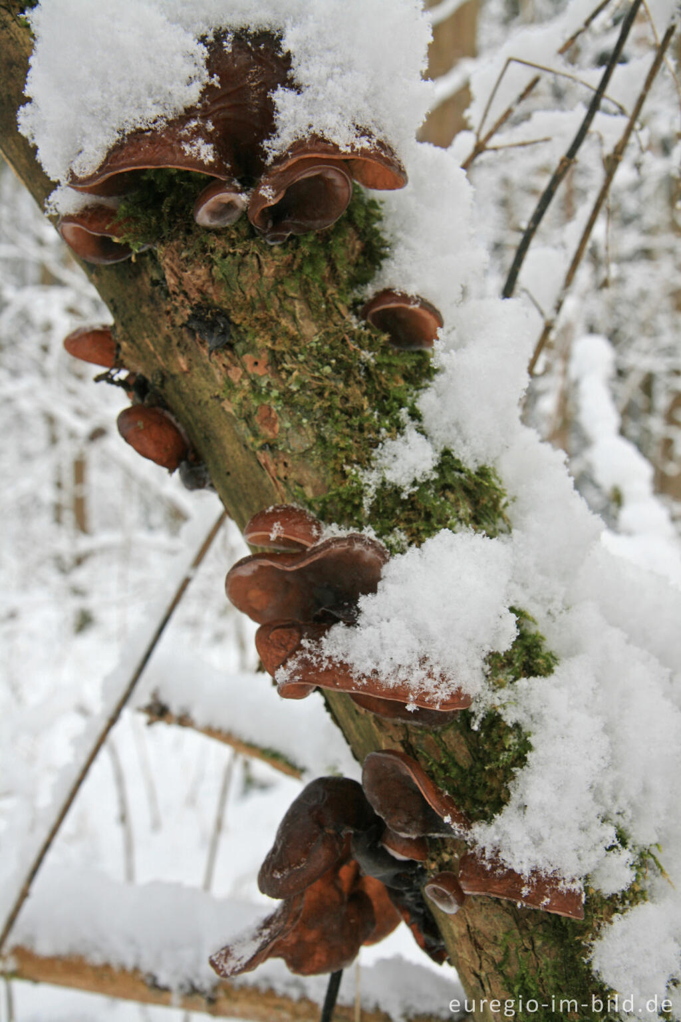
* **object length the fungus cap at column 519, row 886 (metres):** 0.04
